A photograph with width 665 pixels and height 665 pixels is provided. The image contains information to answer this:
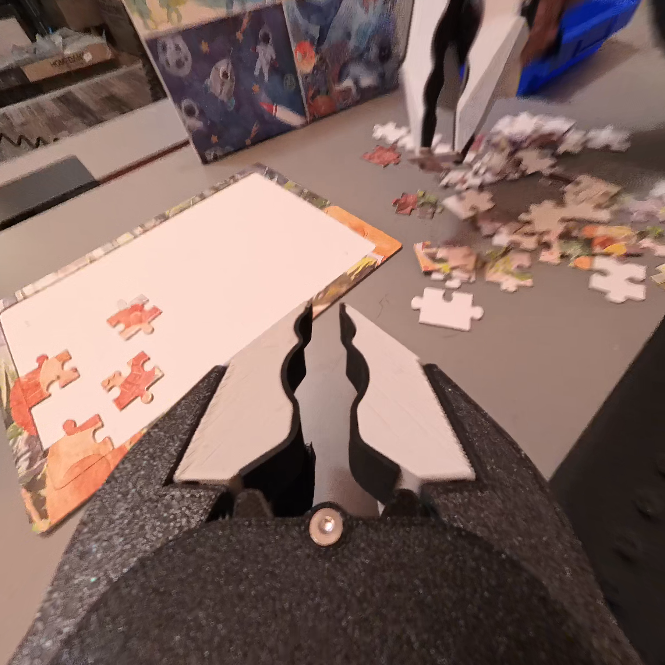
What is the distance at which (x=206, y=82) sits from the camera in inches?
12.54

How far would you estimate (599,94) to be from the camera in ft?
1.191

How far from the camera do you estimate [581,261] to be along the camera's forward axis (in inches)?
8.92

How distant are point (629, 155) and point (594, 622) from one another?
413 mm

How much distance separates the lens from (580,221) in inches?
9.79

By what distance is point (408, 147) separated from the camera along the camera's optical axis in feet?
1.105

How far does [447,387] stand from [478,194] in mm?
266

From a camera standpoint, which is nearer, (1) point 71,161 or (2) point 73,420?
(2) point 73,420

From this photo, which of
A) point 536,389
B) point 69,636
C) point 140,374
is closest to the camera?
point 69,636

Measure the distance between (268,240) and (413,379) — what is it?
8.88 inches

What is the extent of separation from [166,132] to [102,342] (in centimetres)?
34.8

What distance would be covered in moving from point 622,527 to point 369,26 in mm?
523

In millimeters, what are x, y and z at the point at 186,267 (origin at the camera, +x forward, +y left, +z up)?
(263, 130, 58)

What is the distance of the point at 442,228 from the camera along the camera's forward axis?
26.2cm

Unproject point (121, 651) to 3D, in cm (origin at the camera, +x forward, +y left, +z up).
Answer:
(3.8, 2.8, -4.2)

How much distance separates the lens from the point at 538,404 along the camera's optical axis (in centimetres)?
17.4

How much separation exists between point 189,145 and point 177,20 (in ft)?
0.440

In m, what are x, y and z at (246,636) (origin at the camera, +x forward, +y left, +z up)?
(0.040, 0.012, -0.041)

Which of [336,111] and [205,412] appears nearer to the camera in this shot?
[205,412]

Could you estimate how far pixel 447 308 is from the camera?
215mm

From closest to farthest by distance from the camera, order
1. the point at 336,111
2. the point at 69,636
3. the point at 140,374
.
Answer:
1. the point at 69,636
2. the point at 140,374
3. the point at 336,111

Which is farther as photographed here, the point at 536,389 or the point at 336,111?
the point at 336,111

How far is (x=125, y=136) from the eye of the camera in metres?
0.419
